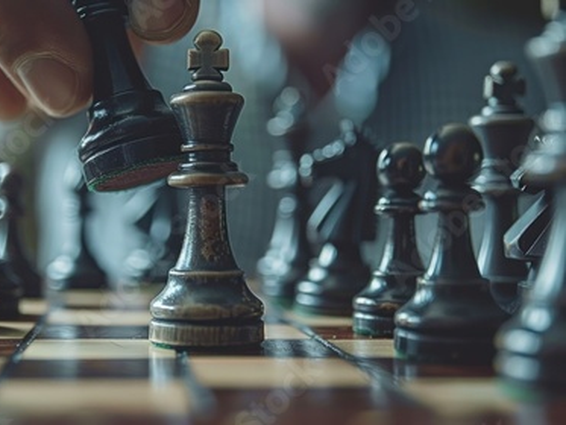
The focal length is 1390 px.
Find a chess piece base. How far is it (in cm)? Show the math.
Pixel: (448, 322)
Edges: (395, 331), (506, 313)
Apparent size = √((506 - 395)² + (331 - 313)²) = 112 px
Actual size ≈ 3.0 cm
Distance from the camera = focal length × actual size / apparent size = 1390 × 3.0 / 112 = 37.2 cm
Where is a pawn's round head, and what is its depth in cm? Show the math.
Pixel: (452, 154)
Edges: (442, 181), (465, 125)
Apparent size = √((465 - 442)² + (181 - 125)²) = 61 px
Actual size ≈ 1.6 cm
Distance from the camera = focal length × actual size / apparent size = 1390 × 1.6 / 61 = 36.5 cm
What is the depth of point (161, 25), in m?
0.451
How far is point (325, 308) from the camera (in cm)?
49.6
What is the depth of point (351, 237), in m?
0.521
